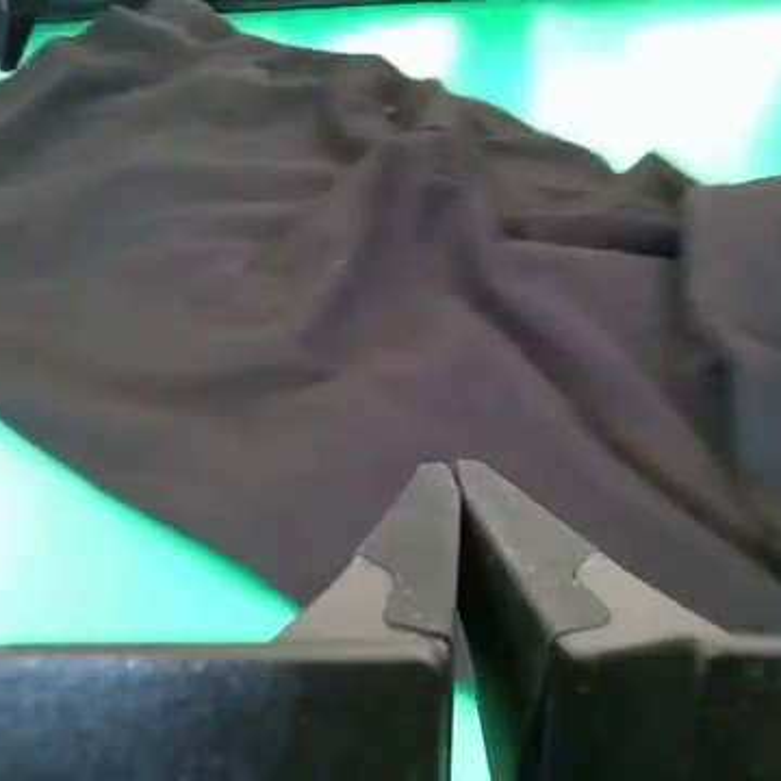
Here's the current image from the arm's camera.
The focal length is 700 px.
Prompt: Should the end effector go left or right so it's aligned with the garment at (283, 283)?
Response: left

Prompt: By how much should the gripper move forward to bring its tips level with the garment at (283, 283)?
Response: about 205 mm

